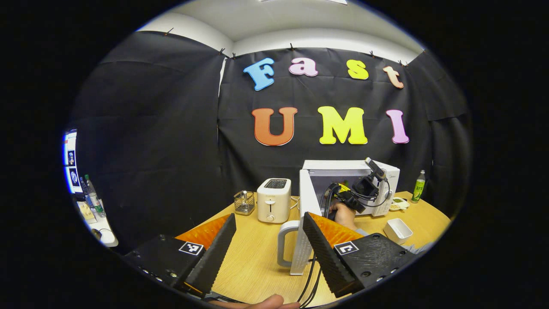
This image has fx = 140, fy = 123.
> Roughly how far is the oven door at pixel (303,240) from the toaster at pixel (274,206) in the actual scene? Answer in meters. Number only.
0.316
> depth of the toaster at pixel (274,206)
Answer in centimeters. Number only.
46.5
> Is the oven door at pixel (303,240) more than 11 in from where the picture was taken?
no
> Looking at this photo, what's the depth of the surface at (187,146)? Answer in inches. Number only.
27.7
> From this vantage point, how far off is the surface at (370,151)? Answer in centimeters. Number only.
74.3
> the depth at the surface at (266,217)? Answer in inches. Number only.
18.8
